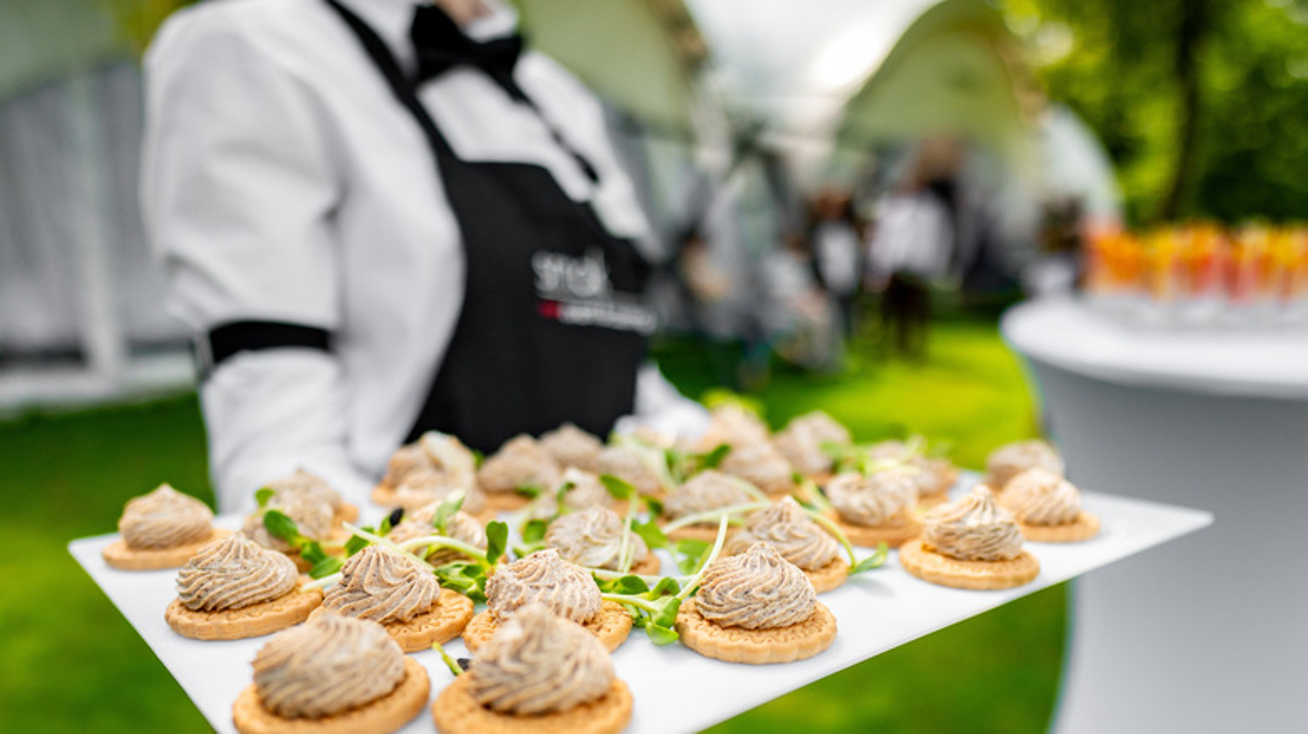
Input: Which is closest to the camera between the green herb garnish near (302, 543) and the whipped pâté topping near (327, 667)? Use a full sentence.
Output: From the camera's viewpoint, the closer of the green herb garnish near (302, 543) and the whipped pâté topping near (327, 667) is the whipped pâté topping.
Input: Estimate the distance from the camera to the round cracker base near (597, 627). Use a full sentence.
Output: Measured from the camera, the round cracker base near (597, 627) is 13.4 in away.
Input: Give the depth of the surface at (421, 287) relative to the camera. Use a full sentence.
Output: The estimated depth of the surface at (421, 287) from the camera is 21.3 in.
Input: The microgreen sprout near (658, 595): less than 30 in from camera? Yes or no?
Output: Yes.
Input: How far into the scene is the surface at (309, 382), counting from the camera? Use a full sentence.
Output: The z-distance from the camera to the surface at (309, 382) is 20.7 in.
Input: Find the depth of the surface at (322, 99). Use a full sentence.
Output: From where the picture was taken, the surface at (322, 99) is about 20.9 in away.
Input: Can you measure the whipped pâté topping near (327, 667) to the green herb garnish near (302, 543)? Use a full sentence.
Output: The distance of the whipped pâté topping near (327, 667) from the green herb garnish near (302, 543) is about 4.5 in.
